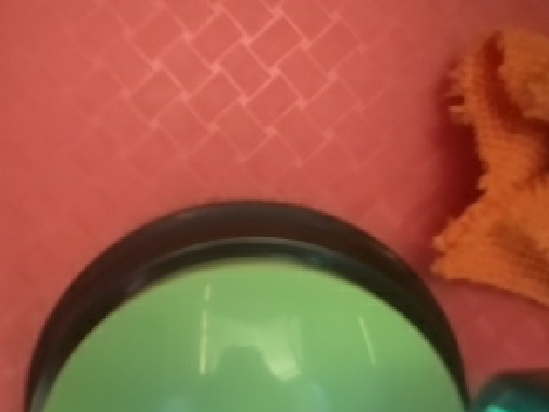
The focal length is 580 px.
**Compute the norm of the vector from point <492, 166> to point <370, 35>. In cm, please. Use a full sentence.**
In the real scene, point <492, 166> and point <370, 35> are separated by 3.7 cm, point to point.

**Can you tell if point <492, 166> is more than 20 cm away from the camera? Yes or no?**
No

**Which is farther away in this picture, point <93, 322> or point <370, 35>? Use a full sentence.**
Of point <93, 322> and point <370, 35>, the camera is farther from point <370, 35>.

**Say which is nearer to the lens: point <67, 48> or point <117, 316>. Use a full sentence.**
Between point <67, 48> and point <117, 316>, the one closer to the camera is point <117, 316>.

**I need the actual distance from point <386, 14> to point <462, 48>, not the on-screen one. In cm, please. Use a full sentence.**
A straight line from point <386, 14> to point <462, 48> would be 1.7 cm long.

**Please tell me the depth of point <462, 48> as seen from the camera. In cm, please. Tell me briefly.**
The depth at point <462, 48> is 11.9 cm.

